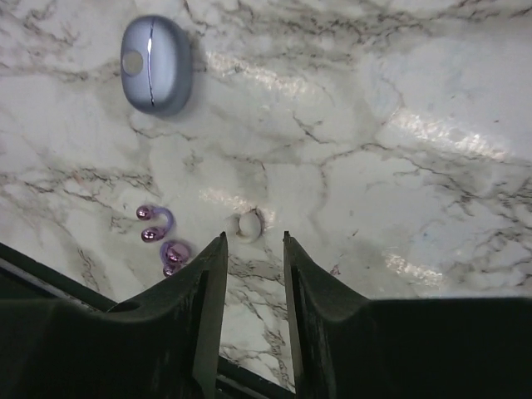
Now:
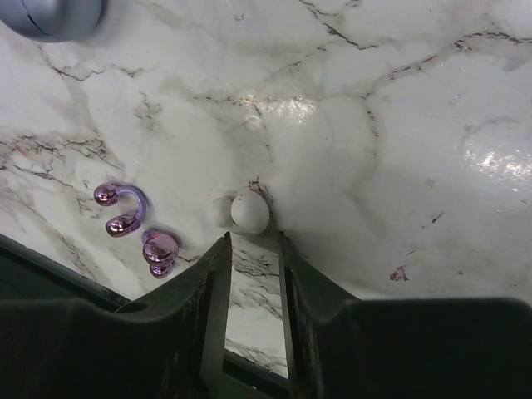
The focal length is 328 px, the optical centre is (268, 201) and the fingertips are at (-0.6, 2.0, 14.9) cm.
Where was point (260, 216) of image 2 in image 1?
[256, 229]
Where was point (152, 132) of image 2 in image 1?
[191, 174]
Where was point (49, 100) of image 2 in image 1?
[120, 147]
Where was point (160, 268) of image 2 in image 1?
[170, 270]
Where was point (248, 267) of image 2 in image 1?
[238, 270]
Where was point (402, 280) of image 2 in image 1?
[337, 274]
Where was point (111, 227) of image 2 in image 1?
[145, 234]
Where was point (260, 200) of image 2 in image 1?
[256, 220]
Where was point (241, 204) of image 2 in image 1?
[244, 222]
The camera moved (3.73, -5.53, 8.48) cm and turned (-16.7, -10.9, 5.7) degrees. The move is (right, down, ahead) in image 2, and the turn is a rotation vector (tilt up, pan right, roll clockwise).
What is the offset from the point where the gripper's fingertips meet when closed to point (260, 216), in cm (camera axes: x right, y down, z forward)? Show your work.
Match in image 1: (256, 229)
Lens distortion: small
Without the rotation = (256, 229) rotated by (16.7, 10.9, -5.7) degrees = (318, 130)
Parallax in y = 130 − 216 = -86 px
Pixels from centre = 130 − 201 = -71 px
Depth = (focal length × move down − pixels from centre × move ahead) ÷ parallax = (328 × (-5.53) − (-71) × 8.48) ÷ (-86) = (-1813.84 − (-602.08)) ÷ (-86) = -1211.76 ÷ (-86) = 14.1 cm
Right of the camera = (x − centre x) × depth ÷ focal length = (260 − 268) × 14.1 ÷ 328 = -0.3 cm
Down from the camera = (y − centre y) × depth ÷ focal length = (216 − 201) × 14.1 ÷ 328 = 0.6 cm
Offset = (right, down, depth) − fingertips = (-0.3, 0.6, 14.1) − (-0.6, 2.0, 14.9) = (0.3, -1.4, -0.8) cm
Between the fingers? maybe
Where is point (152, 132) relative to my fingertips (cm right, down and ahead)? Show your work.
Match in image 1: (191, 174)
Lens distortion: small
Without the rotation = (191, 174) rotated by (16.7, 10.9, -5.7) degrees = (245, 80)
Parallax in x = 245 − 152 = 93 px
Pixels from centre = 245 − 268 = -23 px
Depth = (focal length × move right − pixels from centre × move ahead) ÷ parallax = (328 × 3.73 − (-23) × 8.48) ÷ 93 = (1223.44 − (-195.04)) ÷ 93 = 1418.48 ÷ 93 = 15.3 cm
Right of the camera = (x − centre x) × depth ÷ focal length = (152 − 268) × 15.3 ÷ 328 = -5.4 cm
Down from the camera = (y − centre y) × depth ÷ focal length = (132 − 201) × 15.3 ÷ 328 = -3.2 cm
Offset = (right, down, depth) − fingertips = (-5.4, -3.2, 15.3) − (-0.6, 2.0, 14.9) = (-4.8, -5.2, 0.4) cm
Between the fingers? no
